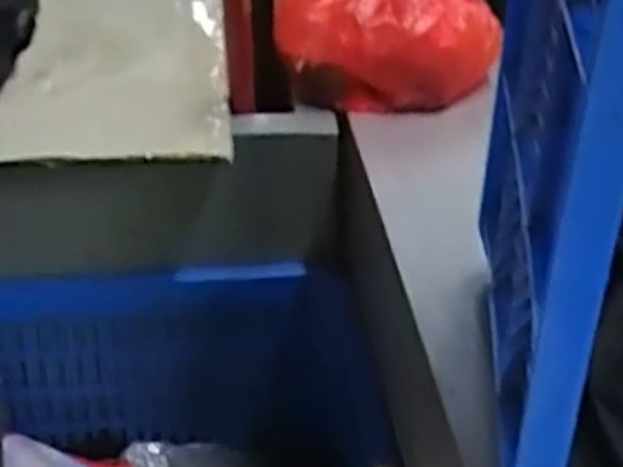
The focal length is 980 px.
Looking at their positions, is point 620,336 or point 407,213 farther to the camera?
point 407,213

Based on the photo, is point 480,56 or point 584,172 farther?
point 480,56

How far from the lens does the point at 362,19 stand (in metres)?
0.807

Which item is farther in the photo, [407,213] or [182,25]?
[182,25]

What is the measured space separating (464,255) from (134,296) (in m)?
0.353

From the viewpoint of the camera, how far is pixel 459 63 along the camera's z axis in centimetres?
81.4

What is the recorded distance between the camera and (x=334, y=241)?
87.2cm

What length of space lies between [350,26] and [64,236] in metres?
0.292

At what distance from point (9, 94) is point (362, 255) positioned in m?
0.327

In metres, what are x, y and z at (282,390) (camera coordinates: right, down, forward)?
(-0.026, 0.148, 0.941)

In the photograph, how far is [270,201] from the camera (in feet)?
2.723

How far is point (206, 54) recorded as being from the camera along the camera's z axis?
2.859 feet

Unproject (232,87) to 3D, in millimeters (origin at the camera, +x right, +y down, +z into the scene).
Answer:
(-69, -128, 852)

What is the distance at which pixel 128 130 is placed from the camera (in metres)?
0.753

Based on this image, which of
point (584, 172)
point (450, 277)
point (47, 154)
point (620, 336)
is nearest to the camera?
point (584, 172)

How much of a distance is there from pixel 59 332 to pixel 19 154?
0.691ft

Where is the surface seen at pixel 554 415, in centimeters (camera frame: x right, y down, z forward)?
(8.5, 6.4, 34.2)

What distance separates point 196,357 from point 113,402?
0.084m

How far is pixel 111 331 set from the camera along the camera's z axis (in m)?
0.891

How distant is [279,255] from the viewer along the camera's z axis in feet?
2.865

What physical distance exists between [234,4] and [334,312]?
0.302 m

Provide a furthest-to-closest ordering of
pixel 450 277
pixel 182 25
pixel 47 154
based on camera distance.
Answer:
pixel 182 25
pixel 47 154
pixel 450 277

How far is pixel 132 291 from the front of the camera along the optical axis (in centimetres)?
87.6
